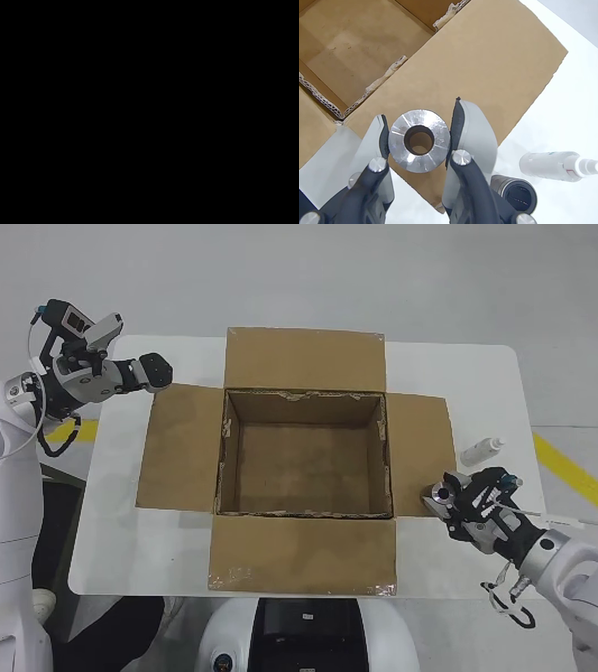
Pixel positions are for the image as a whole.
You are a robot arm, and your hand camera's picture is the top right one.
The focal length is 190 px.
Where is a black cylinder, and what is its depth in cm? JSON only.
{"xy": [514, 191], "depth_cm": 24.9}
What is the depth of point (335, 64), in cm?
34.4
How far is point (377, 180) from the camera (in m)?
0.084
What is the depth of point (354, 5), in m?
0.374
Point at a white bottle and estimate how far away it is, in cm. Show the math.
Location: (550, 164)
Edge pixels: (562, 181), (565, 151)
Apparent span = √((565 - 562)² + (181 - 151)²) = 30 px
Actual span ≈ 3.8 cm
Depth = focal length · actual span / apparent span = 190 · 3.8 / 30 = 24.1 cm
